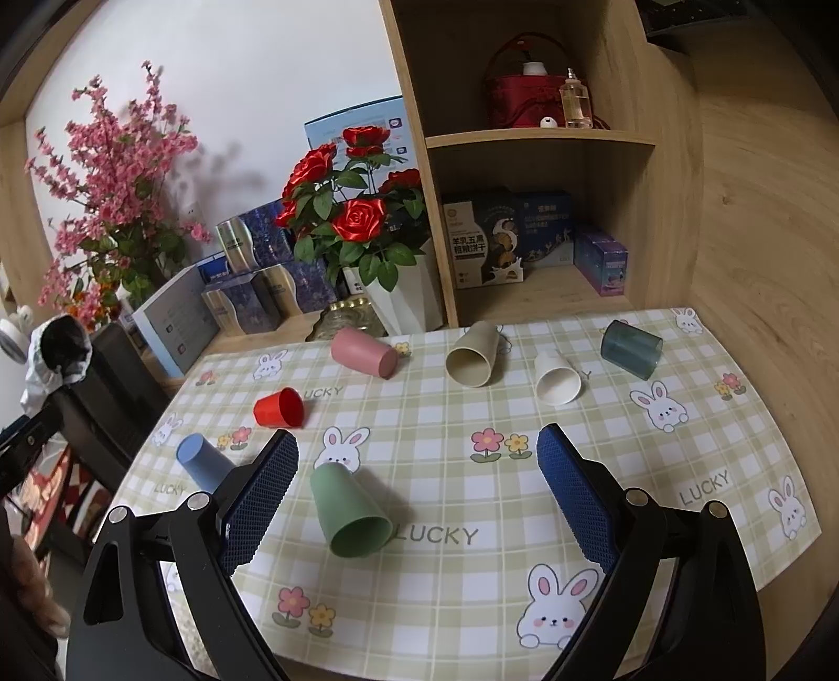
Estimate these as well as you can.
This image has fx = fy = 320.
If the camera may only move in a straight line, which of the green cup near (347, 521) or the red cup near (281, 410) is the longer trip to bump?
the red cup
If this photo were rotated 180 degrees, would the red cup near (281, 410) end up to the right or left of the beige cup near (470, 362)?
right
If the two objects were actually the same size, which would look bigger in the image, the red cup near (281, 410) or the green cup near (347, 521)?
the green cup
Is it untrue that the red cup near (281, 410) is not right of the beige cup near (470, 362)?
no
